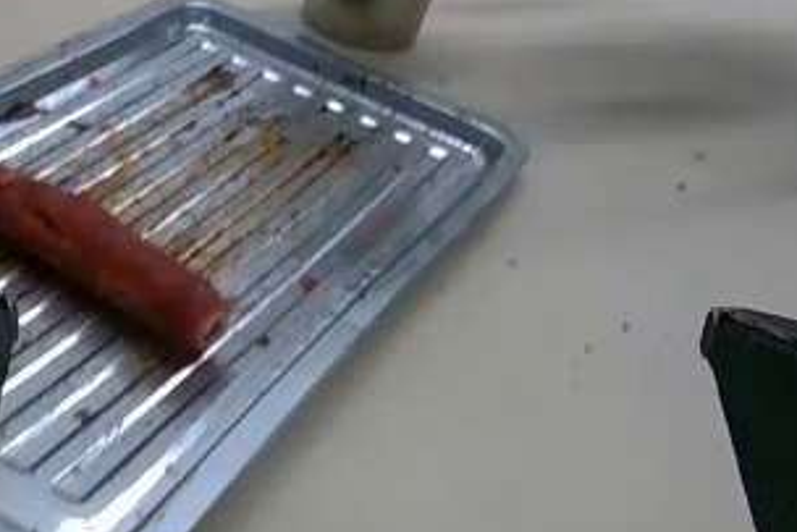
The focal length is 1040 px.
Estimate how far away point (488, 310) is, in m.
0.284
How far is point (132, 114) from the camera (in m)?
0.319
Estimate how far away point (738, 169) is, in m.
0.386
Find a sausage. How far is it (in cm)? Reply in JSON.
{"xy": [61, 229], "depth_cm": 24.6}
